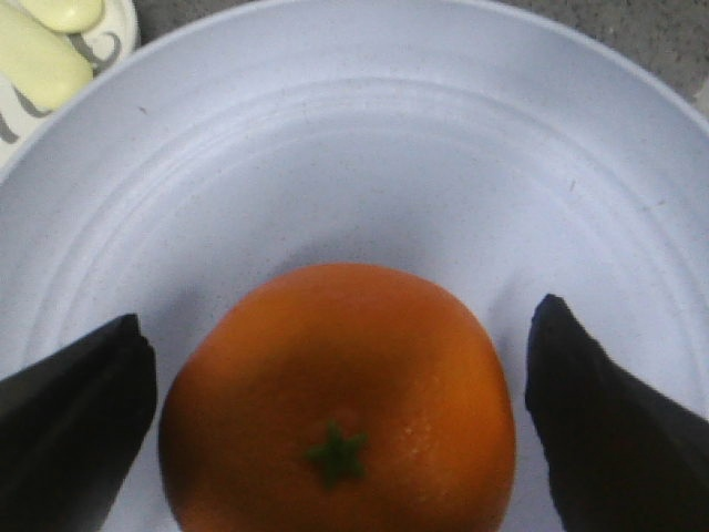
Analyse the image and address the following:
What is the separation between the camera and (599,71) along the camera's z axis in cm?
15.5

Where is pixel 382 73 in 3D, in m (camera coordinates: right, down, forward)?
(0.009, -0.052, 0.170)

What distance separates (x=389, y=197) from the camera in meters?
0.172

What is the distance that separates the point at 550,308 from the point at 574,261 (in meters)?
0.066

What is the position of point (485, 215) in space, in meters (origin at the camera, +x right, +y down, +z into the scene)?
(0.041, -0.008, 0.169)

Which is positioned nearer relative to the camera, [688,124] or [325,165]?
[688,124]

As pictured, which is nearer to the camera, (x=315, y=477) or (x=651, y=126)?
(x=315, y=477)

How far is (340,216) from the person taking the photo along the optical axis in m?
0.170

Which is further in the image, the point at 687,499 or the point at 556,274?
the point at 556,274

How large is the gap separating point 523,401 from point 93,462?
111 mm

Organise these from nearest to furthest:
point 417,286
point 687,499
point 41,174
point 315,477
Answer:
point 687,499 → point 315,477 → point 417,286 → point 41,174

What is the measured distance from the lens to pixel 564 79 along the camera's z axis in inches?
6.26

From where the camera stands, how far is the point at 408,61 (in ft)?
0.550

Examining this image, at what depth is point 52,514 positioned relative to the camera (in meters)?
0.074

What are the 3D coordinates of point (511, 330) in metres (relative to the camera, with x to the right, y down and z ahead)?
(0.045, 0.026, 0.158)

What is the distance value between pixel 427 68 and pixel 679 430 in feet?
0.412

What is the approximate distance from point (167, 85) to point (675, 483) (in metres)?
0.150

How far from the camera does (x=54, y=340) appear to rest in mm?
151

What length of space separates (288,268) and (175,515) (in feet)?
0.262

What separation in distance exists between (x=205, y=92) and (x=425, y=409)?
0.381 ft

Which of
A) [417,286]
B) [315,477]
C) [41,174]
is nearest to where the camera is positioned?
[315,477]

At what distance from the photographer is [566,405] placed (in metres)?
0.094

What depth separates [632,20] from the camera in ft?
0.631
